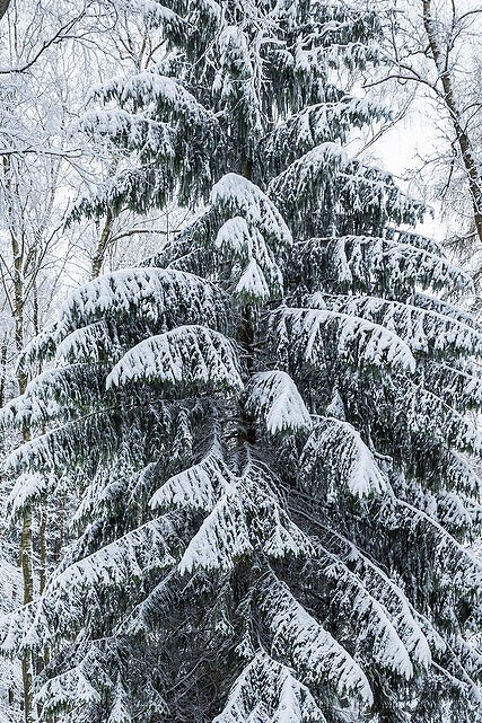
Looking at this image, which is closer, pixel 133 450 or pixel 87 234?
pixel 133 450

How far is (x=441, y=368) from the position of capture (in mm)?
8699

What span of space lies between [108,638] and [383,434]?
4057 millimetres

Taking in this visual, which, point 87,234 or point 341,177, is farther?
point 87,234

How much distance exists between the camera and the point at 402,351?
739 cm

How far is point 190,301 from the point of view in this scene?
8.32m

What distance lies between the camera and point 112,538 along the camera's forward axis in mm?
8548

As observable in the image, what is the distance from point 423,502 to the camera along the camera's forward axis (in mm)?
9053

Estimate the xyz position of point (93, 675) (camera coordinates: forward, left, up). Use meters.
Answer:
(7.81, 1.64, -3.47)

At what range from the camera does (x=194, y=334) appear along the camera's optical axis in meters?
7.85

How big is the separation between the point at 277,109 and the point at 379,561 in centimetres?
604

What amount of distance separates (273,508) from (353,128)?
4899mm

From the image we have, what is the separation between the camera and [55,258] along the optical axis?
45.5 feet

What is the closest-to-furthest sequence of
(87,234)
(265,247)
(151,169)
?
(265,247) < (151,169) < (87,234)

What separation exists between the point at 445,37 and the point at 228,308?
195 inches

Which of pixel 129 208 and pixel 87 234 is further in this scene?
pixel 87 234

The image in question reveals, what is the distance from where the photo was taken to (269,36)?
351 inches

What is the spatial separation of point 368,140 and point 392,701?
1016 centimetres

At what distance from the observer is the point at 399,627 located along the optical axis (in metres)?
7.60

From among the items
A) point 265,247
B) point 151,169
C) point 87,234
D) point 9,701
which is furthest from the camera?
point 9,701

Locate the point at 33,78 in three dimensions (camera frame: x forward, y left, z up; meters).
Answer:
(7.25, 2.16, 2.94)

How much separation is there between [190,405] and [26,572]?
6075 mm

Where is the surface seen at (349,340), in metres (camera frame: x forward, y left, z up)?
(7.88, -1.18, 0.24)
